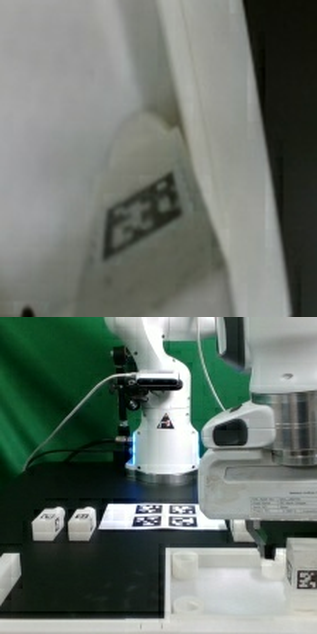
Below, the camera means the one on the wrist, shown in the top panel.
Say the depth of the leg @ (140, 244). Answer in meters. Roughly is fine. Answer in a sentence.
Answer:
The image puts the leg @ (140, 244) at a depth of 0.08 metres.
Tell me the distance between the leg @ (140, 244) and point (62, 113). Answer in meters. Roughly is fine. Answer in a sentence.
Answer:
The 3D distance between the leg @ (140, 244) and point (62, 113) comes to 0.08 metres.
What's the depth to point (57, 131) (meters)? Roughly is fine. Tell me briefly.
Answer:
The image puts point (57, 131) at a depth of 0.15 metres.
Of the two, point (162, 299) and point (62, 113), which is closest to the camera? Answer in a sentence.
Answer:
Between point (162, 299) and point (62, 113), the one closer to the camera is point (162, 299).
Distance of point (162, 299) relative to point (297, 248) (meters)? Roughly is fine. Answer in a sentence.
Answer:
Taking depth into account, point (297, 248) and point (162, 299) are 0.12 metres apart.
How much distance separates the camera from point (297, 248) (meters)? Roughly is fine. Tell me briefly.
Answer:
Along the camera's viewing axis, point (297, 248) is 0.17 metres out.
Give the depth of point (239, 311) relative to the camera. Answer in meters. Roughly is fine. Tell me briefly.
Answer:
Point (239, 311) sits 0.14 metres from the camera.
